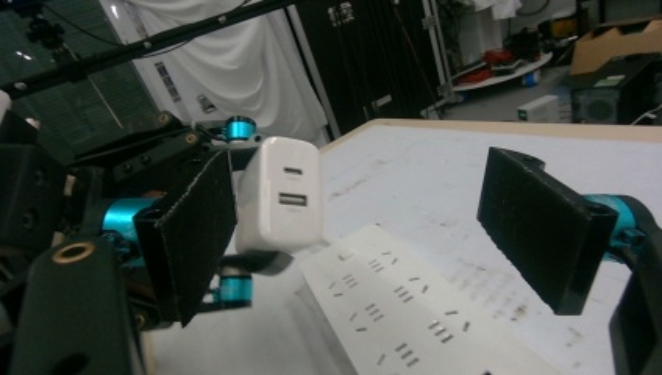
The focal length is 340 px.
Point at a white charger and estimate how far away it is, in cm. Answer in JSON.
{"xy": [278, 191], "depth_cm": 14.1}
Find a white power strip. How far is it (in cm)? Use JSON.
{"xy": [409, 325], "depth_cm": 22.0}
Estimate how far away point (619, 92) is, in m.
1.23
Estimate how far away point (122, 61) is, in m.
1.08
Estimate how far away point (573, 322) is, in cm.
21.5
